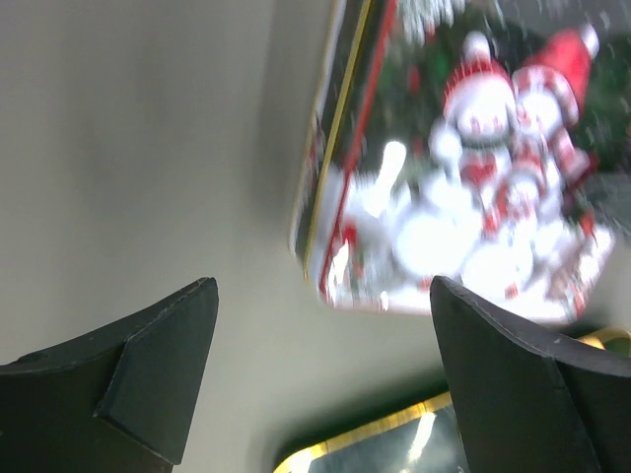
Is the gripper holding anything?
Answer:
No, its two black fingers are open with nothing held between them.
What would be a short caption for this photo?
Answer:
Festive snowman tin near gripper fingers
What depth does the camera see the lid at pixel (463, 197) at in m? A rough figure will do.
Answer:
0.17 metres
Depth ordering question: the spot at pixel (264, 413) in front of the spot at pixel (161, 178) relative to the camera? True or false?
Answer:
False
Please determine whether the spot at pixel (531, 225) is closer to the camera than the spot at pixel (573, 18). True or false?
Answer:
False
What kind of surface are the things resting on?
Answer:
They are on a plain, smooth grey surface.
